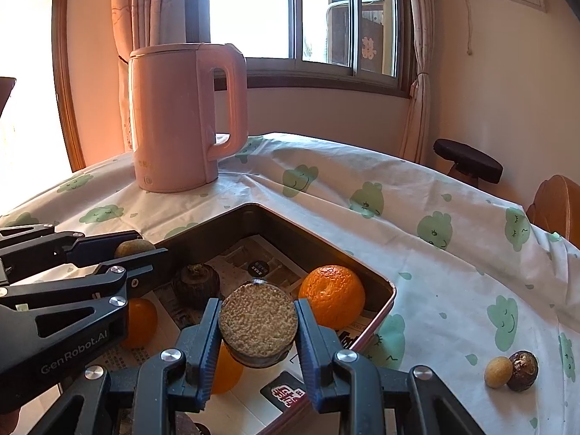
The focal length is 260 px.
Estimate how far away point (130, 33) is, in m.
0.61
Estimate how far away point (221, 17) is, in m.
0.88
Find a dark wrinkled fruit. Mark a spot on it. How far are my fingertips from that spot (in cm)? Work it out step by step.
Where the fingertips would meet: pixel (258, 309), depth ≈ 12.9 cm
Dark wrinkled fruit: pixel (195, 283), depth ≈ 18.7 cm
Ahead = object depth - fingertip depth = 18.7 - 12.9 = 5.8 cm
Right of the fingertips ≈ -4.6 cm
Down from the fingertips ≈ -0.3 cm
Straight-line distance = √(ahead² + right² + down²) = √(5.8² + (-4.6)² + (-0.3)²) = 7.4 cm
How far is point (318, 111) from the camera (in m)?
1.32
